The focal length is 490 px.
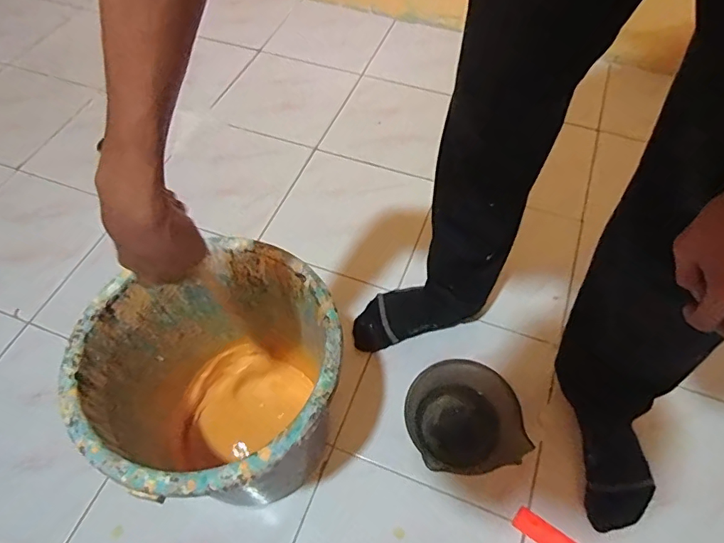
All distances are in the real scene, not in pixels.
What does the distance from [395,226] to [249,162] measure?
1.177 ft

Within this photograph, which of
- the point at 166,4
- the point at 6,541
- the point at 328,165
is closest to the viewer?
the point at 166,4

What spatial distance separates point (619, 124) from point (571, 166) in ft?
0.530

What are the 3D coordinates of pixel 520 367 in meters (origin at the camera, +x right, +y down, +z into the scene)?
(0.276, 0.166, 0.846)

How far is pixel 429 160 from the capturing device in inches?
43.49

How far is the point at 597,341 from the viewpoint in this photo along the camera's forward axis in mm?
655

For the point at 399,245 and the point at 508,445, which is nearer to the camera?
the point at 508,445

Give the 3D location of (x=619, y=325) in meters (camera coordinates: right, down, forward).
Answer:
(0.332, 0.070, 0.628)

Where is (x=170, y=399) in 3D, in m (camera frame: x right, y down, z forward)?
(-0.276, 0.184, 0.701)

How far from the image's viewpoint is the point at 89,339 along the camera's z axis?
530mm

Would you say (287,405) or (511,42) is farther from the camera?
(287,405)

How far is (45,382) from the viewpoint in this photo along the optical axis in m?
0.821

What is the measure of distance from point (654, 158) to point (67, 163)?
1.170 m

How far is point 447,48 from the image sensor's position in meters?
1.328

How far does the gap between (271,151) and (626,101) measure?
0.835m

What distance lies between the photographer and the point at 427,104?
3.916 feet

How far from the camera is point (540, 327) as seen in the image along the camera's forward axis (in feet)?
2.893

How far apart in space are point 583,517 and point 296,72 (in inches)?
46.36

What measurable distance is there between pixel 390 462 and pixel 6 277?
0.795 m

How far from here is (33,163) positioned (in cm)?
111.5

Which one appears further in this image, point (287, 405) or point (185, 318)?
point (287, 405)

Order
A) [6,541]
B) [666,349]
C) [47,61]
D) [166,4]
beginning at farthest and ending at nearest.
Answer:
[47,61] → [6,541] → [666,349] → [166,4]

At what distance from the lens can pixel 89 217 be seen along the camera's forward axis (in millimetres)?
1040
